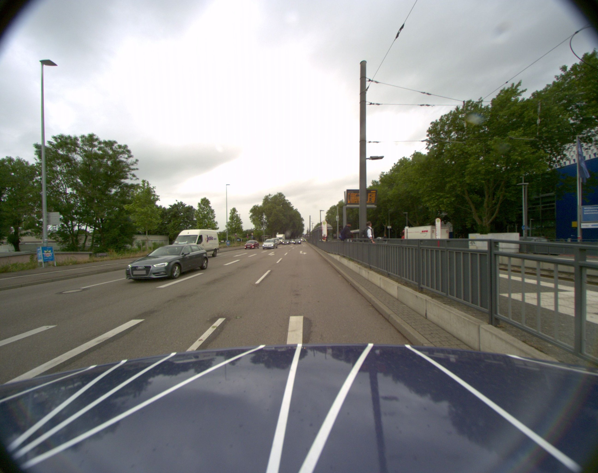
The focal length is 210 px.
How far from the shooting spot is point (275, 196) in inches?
2984

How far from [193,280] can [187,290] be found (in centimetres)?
184

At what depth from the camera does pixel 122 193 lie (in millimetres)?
31934

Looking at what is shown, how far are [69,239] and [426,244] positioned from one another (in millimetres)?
48619

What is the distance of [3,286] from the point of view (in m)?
8.30

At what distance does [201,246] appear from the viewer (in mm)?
17423

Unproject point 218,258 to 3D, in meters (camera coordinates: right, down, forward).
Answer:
(-7.36, 1.79, 18.96)

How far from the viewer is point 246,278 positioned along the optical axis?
8.80 metres

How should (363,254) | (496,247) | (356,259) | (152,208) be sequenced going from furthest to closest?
(152,208), (496,247), (356,259), (363,254)

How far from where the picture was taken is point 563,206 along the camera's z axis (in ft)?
136

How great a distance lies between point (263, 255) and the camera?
20321mm

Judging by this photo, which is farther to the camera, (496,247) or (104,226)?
(104,226)

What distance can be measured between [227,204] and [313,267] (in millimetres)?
34189

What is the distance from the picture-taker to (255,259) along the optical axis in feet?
56.3

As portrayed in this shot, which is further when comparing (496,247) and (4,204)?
(4,204)

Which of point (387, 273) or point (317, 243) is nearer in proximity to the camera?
point (387, 273)

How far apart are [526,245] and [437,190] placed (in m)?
23.8

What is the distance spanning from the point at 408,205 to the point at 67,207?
200ft

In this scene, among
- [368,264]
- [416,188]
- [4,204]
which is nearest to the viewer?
[368,264]

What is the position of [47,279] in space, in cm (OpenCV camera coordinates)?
(-1163, 188, 969)

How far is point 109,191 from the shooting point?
30.8 metres

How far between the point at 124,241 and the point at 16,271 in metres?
22.5

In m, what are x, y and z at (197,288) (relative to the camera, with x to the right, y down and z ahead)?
(-3.57, 1.72, 7.32)
